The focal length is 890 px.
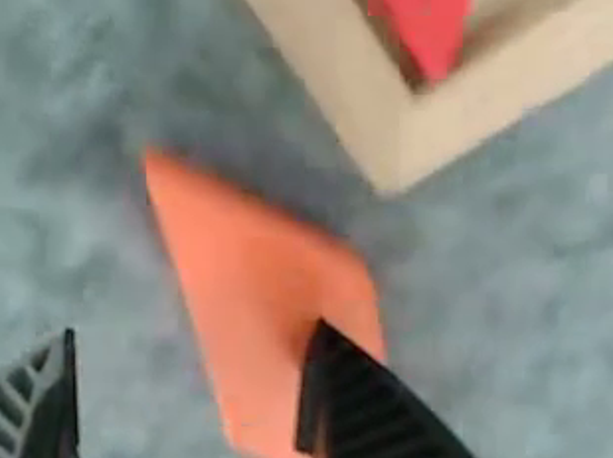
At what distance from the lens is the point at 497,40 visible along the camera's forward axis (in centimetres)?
11.0

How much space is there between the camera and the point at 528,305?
0.14 m

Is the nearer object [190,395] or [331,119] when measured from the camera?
[331,119]

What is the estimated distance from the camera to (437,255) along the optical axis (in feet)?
0.43

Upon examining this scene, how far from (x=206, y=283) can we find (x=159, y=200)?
0.046 feet

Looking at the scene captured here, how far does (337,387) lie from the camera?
0.11m

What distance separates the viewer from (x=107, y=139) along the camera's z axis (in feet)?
0.38

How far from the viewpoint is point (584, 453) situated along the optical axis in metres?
0.15

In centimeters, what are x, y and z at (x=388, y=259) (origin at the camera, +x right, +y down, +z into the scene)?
(1.2, 0.4, 13.1)

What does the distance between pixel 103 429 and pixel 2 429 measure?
0.04 meters

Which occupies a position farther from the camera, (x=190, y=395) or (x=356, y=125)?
(x=190, y=395)

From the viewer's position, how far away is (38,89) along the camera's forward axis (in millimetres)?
110

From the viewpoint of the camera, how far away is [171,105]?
0.11m

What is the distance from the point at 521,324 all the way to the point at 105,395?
0.06 m

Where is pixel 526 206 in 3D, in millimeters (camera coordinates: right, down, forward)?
(30, -3, 131)

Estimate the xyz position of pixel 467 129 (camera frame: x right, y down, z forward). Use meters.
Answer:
(0.019, -0.012, 0.113)

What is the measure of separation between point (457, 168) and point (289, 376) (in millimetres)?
37

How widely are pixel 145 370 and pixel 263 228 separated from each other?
0.03 metres

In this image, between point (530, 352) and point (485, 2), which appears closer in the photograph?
point (485, 2)

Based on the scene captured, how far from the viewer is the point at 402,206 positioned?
0.13m

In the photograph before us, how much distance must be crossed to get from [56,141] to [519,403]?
8.4 centimetres
